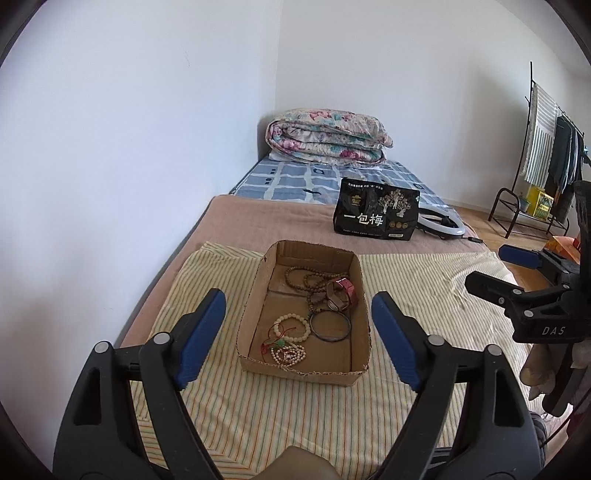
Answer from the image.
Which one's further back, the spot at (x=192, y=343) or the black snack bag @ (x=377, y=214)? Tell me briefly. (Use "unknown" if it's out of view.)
Looks like the black snack bag @ (x=377, y=214).
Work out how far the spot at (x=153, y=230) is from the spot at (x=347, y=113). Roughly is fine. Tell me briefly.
roughly 121 cm
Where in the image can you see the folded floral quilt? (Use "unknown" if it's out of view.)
(x=329, y=136)
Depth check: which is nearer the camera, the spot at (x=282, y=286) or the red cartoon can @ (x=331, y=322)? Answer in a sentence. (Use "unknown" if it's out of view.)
unknown
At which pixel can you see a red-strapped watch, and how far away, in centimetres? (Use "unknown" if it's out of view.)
(x=344, y=290), 36 cm
